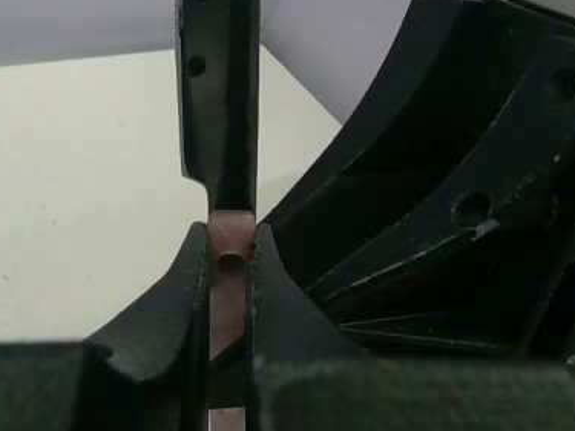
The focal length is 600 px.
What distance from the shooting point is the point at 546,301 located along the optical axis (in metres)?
0.148

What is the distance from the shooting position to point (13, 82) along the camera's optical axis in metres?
0.625

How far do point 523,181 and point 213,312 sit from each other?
0.071 m

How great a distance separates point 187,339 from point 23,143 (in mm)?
559

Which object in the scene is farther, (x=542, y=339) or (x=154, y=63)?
(x=154, y=63)

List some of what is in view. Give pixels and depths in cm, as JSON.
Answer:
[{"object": "serrated blade", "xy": [220, 72], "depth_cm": 11.8}]

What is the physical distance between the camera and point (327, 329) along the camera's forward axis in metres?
0.087

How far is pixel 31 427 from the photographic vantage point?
0.040 meters

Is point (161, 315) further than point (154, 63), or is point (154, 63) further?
point (154, 63)

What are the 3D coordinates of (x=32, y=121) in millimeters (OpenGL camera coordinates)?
(-264, 97, -602)

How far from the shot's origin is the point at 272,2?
938mm

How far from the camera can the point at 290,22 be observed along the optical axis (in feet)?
3.102

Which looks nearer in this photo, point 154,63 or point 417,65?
point 417,65

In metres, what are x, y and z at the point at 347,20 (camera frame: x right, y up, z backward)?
(0.089, 0.291, -0.878)

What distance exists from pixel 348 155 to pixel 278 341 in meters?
0.095

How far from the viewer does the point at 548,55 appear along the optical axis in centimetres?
13.2

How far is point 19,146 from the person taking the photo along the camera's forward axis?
572 mm

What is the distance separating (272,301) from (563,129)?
74 mm
